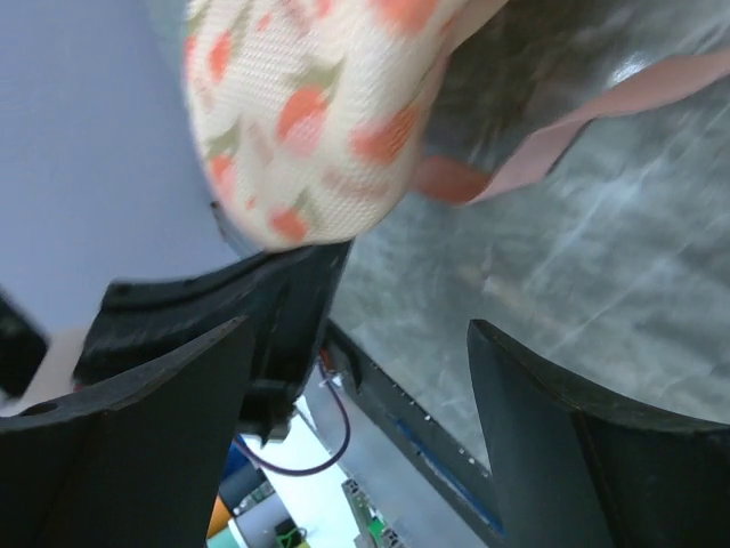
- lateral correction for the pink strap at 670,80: Right.
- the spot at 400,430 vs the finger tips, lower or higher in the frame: Lower.
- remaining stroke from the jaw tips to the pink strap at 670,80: 3.6 centimetres.
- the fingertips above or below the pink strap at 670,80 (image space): Below.
